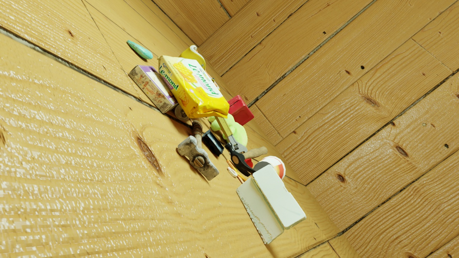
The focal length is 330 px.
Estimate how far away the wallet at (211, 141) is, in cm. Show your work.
Edges: (203, 133), (221, 153)
Actual size: about 9.3 cm
Size in the image = sqrt((221 - 203)^2 + (153 - 133)^2) = 27 px
Depth = focal length * actual size / size in the image = 330 * 9.3 / 27 = 113.7 cm
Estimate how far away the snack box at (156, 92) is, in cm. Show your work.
Edges: (135, 66), (173, 108)
Actual size: about 16.8 cm
Size in the image = sqrt((173 - 135)^2 + (108 - 66)^2) = 57 px
Depth = focal length * actual size / size in the image = 330 * 16.8 / 57 = 97.3 cm
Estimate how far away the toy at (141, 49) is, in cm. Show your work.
Edges: (126, 43), (153, 57)
Actual size: about 10.7 cm
Size in the image = sqrt((153 - 126)^2 + (57 - 43)^2) = 30 px
Depth = focal length * actual size / size in the image = 330 * 10.7 / 30 = 117.7 cm
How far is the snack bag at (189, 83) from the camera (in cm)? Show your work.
Edges: (165, 55), (208, 117)
Actual size: about 23.0 cm
Size in the image = sqrt((208 - 165)^2 + (117 - 55)^2) = 75 px
Depth = focal length * actual size / size in the image = 330 * 23.0 / 75 = 101.2 cm
